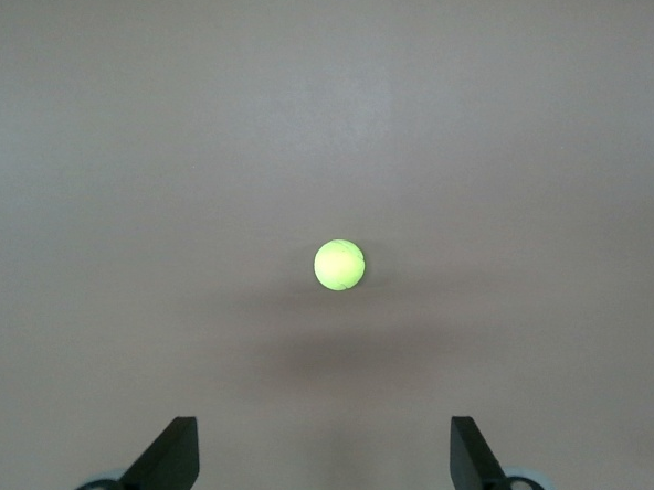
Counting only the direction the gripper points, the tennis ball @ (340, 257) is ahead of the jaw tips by 38.0 cm.
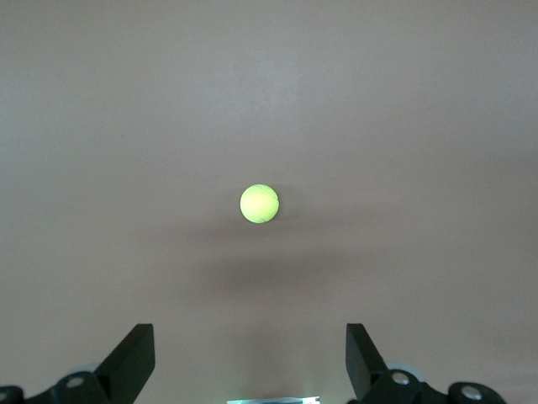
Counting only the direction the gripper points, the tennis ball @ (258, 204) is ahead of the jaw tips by 37.8 cm.
